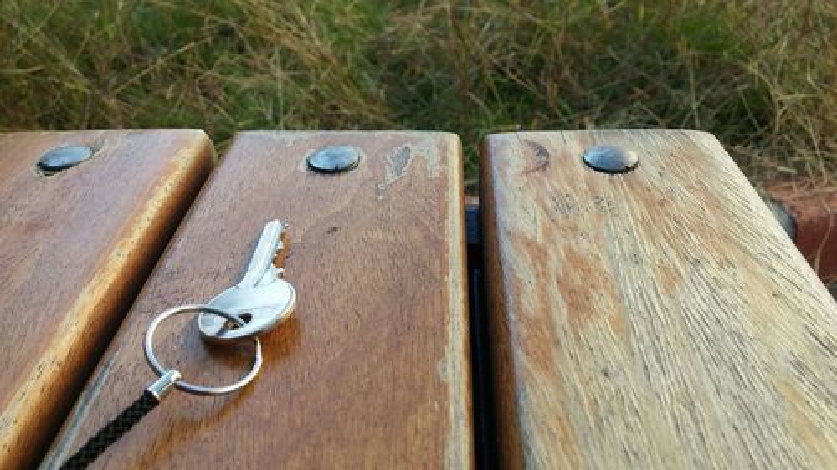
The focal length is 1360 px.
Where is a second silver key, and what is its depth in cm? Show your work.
Pixel: (253, 295)
Opposite edges: (225, 342), (282, 224)
Apparent span = sqrt((282 - 225)**2 + (342 - 224)**2) = 131 px
True span ~ 3.7 cm
Depth = focal length * true span / apparent span = 1360 * 3.7 / 131 = 38.4 cm
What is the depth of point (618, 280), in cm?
39.8
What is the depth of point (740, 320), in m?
0.38
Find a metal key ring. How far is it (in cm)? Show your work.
Pixel: (191, 385)
Opposite edges: (149, 328), (255, 377)
Apparent span = sqrt((255 - 149)**2 + (377 - 328)**2) = 117 px
True span ~ 3.0 cm
Depth = focal length * true span / apparent span = 1360 * 3.0 / 117 = 34.9 cm
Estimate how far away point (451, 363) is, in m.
0.36
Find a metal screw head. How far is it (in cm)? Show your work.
Pixel: (610, 159)
Opposite edges: (583, 156), (638, 161)
Apparent span = sqrt((638 - 583)**2 + (161 - 156)**2) = 55 px
True span ~ 1.9 cm
Depth = focal length * true span / apparent span = 1360 * 1.9 / 55 = 47.0 cm
